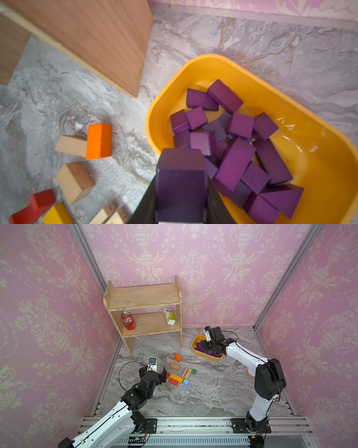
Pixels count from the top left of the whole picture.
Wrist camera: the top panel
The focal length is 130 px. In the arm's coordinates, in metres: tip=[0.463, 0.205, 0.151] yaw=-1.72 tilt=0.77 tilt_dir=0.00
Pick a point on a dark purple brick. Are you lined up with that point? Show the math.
Dark purple brick: pixel (180, 174)
Spot straight below the gripper: (179, 181)
Gap right in the image ≈ 0.005 m
Gap up in the image ≈ 0.009 m
Image right, in the arm's axes = (cos(yaw), sin(yaw)) = (cos(-1.72), sin(-1.72)) = (-0.149, -0.989)
Image up, in the arm's axes = (-sin(yaw), cos(yaw)) = (0.989, -0.149)
Move = gap right × image right + gap up × image up = 0.005 × (-0.149, -0.989) + 0.009 × (0.989, -0.149) = (0.008, -0.006) m
Goal = tip + move = (0.463, 0.205) + (0.008, -0.006) = (0.471, 0.199) m
Length of the move = √(0.008² + (-0.006)²) = 0.010 m
Lined up (within 0.02 m)? 0.010 < 0.02, so yes
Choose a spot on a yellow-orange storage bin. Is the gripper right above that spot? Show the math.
Yellow-orange storage bin: pixel (319, 174)
Spot straight below the gripper: (179, 181)
Gap right in the image ≈ 0.177 m
Gap up in the image ≈ -0.007 m, ignoring height (the point only appears above the landing spot because of the viewpoint)
Image right, in the arm's axes = (cos(yaw), sin(yaw)) = (cos(-1.72), sin(-1.72)) = (-0.149, -0.989)
Image up, in the arm's axes = (-sin(yaw), cos(yaw)) = (0.989, -0.149)
Move = gap right × image right + gap up × image up = 0.177 × (-0.149, -0.989) + (-0.007) × (0.989, -0.149) = (-0.033, -0.174) m
Goal = tip + move = (0.463, 0.205) + (-0.033, -0.174) = (0.430, 0.031) m
Length of the move = √((-0.033)² + (-0.174)²) = 0.177 m
Lined up (within 0.02 m)? 0.177 ≥ 0.02, so no
